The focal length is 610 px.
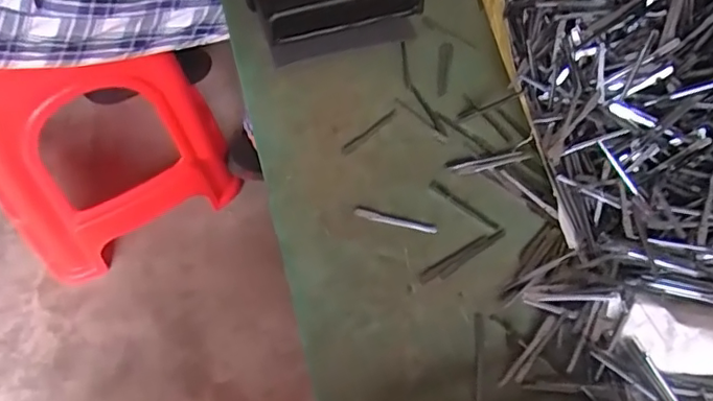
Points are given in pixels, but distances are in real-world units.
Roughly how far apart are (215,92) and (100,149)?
0.936ft

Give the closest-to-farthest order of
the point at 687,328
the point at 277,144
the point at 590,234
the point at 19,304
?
the point at 687,328, the point at 590,234, the point at 277,144, the point at 19,304

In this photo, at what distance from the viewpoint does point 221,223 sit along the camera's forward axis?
48.43 inches

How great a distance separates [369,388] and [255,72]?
344mm

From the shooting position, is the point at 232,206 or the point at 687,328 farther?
the point at 232,206

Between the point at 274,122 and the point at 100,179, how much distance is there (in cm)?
89.0

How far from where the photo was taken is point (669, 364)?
0.43 metres

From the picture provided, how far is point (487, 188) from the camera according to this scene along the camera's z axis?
1.724 feet

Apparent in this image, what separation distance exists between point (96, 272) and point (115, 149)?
0.896 feet

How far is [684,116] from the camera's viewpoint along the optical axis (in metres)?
0.49

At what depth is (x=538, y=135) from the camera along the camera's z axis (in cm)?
52.0

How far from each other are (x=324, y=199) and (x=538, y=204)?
182mm

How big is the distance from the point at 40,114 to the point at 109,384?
0.47 metres

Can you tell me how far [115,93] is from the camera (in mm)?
1063

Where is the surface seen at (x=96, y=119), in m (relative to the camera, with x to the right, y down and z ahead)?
(-0.531, -0.166, 1.238)

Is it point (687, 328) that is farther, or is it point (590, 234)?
point (590, 234)

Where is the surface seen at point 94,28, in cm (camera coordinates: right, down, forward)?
(-32.9, -21.6, 76.1)

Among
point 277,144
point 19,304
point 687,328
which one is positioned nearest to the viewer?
point 687,328

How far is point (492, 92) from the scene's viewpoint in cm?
58.2

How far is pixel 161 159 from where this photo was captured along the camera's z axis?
1.27 m

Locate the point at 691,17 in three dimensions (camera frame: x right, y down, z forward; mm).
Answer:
(274, -150, 495)

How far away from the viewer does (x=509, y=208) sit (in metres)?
0.51

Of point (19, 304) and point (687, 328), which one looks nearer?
point (687, 328)
